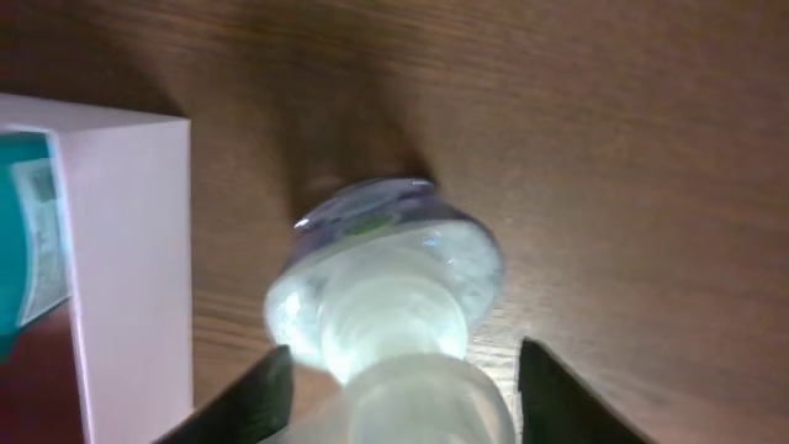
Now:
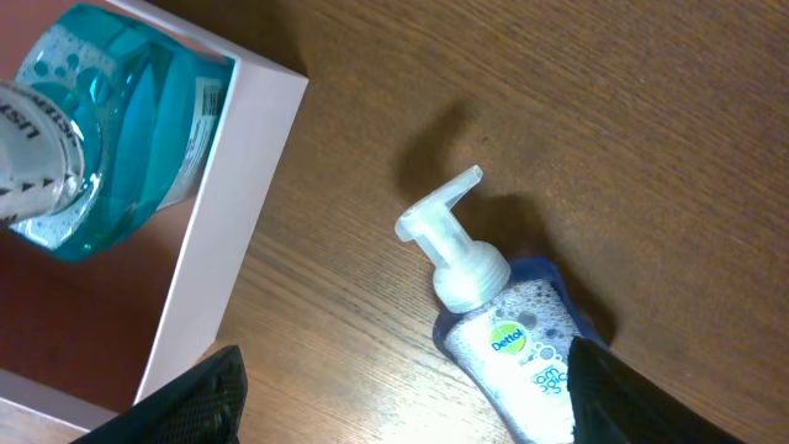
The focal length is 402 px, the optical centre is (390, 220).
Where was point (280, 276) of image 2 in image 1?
[235, 327]
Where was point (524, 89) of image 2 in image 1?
[413, 60]
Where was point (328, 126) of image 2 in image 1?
[227, 161]
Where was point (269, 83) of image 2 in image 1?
[122, 143]
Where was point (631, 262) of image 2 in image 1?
[583, 202]
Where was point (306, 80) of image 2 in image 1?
[184, 121]
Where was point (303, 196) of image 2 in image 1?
[228, 240]
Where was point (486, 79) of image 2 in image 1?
[370, 62]
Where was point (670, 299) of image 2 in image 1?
[634, 227]
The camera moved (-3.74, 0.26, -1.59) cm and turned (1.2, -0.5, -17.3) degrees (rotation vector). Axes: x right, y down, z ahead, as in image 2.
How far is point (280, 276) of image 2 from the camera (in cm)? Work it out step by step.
Match in image 1: (235, 327)
Lens distortion: small
Without the rotation = (235, 327) rotated by (-1.2, 0.5, 17.3) degrees = (212, 285)
Disparity in x = 212 - 280 = -68 px
Pixels from centre = 212 - 390 = -178 px
Depth = (focal length × move right - pixels from centre × move ahead) / disparity = (402 × (-3.74) - (-178) × (-1.59)) / (-68) = (-1503.48 - 283.02) / (-68) = -1786.5 / (-68) = 26.3 cm
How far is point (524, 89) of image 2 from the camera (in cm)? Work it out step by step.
Match in image 1: (413, 60)
Lens distortion: small
Without the rotation = (413, 60) rotated by (-1.2, 0.5, 17.3) degrees = (461, 84)
Disparity in x = 461 - 524 = -63 px
Pixels from centre = 461 - 390 = 71 px
Depth = (focal length × move right - pixels from centre × move ahead) / disparity = (402 × (-3.74) - 71 × (-1.59)) / (-63) = (-1503.48 - (-112.89)) / (-63) = -1390.59 / (-63) = 22.1 cm
